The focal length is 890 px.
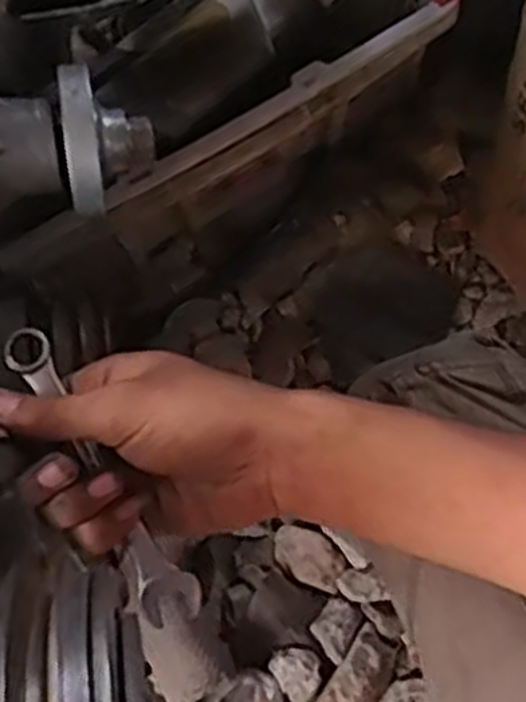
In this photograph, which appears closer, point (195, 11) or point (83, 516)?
point (83, 516)

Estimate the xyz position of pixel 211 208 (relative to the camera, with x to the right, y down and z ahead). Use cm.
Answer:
(-4.6, -13.1, 82.6)

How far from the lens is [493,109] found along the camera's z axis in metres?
0.88

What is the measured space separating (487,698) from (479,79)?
62.0 cm

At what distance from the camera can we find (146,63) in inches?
23.37

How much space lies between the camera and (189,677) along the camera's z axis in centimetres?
70.3

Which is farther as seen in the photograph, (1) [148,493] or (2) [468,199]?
(2) [468,199]

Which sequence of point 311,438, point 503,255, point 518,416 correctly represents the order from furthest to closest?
point 503,255 > point 518,416 > point 311,438

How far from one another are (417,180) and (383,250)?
0.09 meters

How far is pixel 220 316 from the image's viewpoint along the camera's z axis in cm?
87.5

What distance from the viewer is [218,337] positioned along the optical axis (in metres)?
0.87

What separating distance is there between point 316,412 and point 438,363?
0.654ft

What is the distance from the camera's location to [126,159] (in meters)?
0.43

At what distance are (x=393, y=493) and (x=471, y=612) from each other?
150 millimetres

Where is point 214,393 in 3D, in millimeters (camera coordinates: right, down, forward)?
(-19, 17, 371)

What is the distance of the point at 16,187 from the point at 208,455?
0.528 feet

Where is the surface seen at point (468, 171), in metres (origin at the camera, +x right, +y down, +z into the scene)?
(0.219, -0.191, 0.918)

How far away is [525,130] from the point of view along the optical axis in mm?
774

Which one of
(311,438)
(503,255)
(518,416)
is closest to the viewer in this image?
(311,438)

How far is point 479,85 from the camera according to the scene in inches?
34.65

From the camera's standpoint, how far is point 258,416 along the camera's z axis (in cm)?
37.0

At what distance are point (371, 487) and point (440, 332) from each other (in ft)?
1.70

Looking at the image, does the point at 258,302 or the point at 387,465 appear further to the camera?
the point at 258,302
